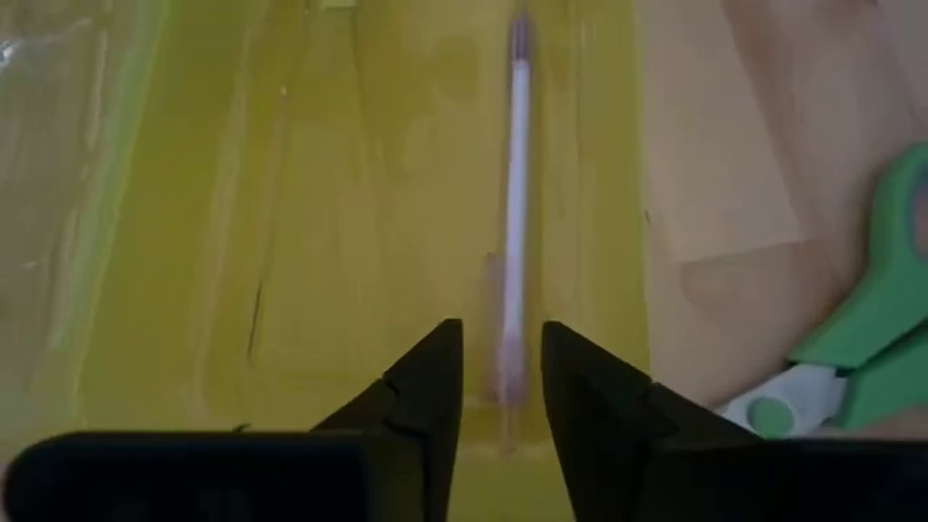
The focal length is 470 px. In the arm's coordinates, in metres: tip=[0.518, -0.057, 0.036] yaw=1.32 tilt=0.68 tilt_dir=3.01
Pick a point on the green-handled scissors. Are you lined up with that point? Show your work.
Green-handled scissors: pixel (856, 377)
Going straight down, the gripper lands at: (512, 366)
Error right in the image: about 0.100 m
Error up in the image: about -0.004 m
Image right, in the arm's axes = (cos(yaw), sin(yaw)) = (cos(1.32), sin(1.32)) = (0.248, 0.969)
Image up, in the arm's axes = (-sin(yaw), cos(yaw)) = (-0.969, 0.248)
Move = error right * image right + error up * image up = 0.100 * (0.248, 0.969) + (-0.004) * (-0.969, 0.248) = (0.029, 0.096) m
New position = tip + move = (0.518, -0.057) + (0.029, 0.096) = (0.547, 0.039) m
Distance to move = sqrt(0.029^2 + 0.096^2) = 0.100 m
Lined up (within 0.02 m)? 0.100 >= 0.02, so no
